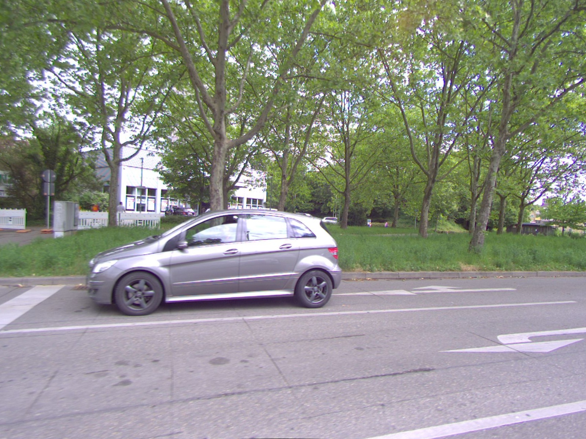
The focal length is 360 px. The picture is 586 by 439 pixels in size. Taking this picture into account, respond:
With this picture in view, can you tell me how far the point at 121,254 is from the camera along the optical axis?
17.1 ft

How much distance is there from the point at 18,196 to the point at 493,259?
2564 cm

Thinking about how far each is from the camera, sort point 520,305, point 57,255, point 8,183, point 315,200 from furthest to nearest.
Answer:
1. point 315,200
2. point 8,183
3. point 57,255
4. point 520,305

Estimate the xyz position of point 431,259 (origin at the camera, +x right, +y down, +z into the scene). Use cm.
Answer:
(413, 115, 1089)

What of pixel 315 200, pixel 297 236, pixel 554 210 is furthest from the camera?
pixel 315 200

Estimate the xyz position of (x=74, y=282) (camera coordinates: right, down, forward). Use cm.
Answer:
(-437, 121, 708)

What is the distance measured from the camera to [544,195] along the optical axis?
41356 mm

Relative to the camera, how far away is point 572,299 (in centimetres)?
747

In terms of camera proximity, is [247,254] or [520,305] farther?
[520,305]

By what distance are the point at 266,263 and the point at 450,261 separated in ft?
23.5

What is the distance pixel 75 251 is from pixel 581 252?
15906mm

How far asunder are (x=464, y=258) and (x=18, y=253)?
39.2 ft

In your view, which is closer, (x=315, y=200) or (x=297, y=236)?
(x=297, y=236)

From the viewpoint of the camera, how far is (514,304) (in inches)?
267

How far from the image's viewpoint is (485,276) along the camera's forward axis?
33.1 ft

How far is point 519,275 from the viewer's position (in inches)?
422

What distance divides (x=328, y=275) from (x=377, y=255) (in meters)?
4.20

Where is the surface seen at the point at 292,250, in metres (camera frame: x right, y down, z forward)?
(-0.01, 0.48, 5.85)

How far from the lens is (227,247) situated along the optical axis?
18.1 feet

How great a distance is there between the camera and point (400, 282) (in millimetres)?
8651

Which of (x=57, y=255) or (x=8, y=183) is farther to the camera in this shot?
(x=8, y=183)

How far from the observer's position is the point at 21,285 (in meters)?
6.69

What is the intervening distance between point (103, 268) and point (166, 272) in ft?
2.80
